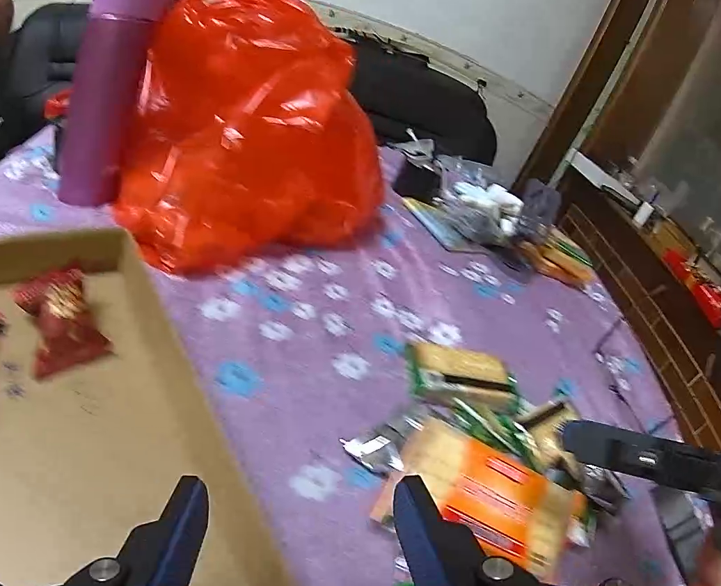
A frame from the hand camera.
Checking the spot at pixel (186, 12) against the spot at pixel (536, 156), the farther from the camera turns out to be the spot at pixel (536, 156).
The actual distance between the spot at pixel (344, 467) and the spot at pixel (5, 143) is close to 1.422 m.
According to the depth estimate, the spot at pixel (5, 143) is 0.941 m from the camera.
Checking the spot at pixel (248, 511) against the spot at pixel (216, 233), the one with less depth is the spot at pixel (248, 511).
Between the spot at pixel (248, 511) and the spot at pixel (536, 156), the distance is 1.833 m.
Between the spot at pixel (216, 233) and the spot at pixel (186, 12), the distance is 0.195 m.
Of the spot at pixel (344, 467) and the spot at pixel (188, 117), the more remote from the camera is the spot at pixel (188, 117).
